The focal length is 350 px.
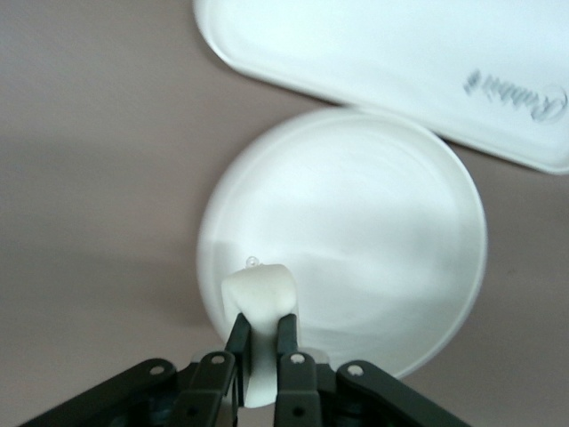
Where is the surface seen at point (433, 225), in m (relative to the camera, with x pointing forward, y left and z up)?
(0.257, -0.109, -0.006)

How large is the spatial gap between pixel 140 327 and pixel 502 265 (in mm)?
288

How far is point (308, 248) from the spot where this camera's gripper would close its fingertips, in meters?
0.095

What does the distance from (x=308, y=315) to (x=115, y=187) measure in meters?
0.161

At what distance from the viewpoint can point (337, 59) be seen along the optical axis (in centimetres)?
22.7

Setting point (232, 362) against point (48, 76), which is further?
point (48, 76)

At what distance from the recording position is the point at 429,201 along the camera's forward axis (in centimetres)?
25.2

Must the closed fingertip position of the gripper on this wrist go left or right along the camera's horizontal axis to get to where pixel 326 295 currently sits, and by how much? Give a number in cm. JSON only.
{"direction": "right", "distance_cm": 4.0}

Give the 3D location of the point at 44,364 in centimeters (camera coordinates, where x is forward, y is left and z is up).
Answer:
(23.8, 16.9, -10.3)

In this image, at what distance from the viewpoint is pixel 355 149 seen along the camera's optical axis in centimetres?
23.6

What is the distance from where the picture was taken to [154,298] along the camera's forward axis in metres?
0.242

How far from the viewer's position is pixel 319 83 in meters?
0.228

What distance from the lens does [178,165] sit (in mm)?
228

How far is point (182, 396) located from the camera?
0.091m

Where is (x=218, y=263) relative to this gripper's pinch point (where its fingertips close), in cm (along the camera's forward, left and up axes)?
(6.7, 3.6, 3.1)

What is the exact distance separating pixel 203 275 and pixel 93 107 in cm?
12.7

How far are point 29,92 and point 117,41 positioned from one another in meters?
0.061

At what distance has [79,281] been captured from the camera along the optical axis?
0.232 m

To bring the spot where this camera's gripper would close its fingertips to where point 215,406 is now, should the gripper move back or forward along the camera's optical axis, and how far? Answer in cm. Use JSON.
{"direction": "back", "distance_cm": 7.7}

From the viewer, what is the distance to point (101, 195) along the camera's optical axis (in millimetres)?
224

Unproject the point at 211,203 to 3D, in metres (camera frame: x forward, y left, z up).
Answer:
(0.235, 0.052, 0.010)

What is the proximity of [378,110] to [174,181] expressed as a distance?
0.484 feet

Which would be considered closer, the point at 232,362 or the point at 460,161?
the point at 232,362

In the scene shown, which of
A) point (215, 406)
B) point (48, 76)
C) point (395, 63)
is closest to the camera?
point (215, 406)

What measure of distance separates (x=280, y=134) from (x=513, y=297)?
240 mm

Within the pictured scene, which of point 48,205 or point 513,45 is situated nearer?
point 48,205

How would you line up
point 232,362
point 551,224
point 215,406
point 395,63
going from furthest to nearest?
point 551,224 → point 395,63 → point 232,362 → point 215,406
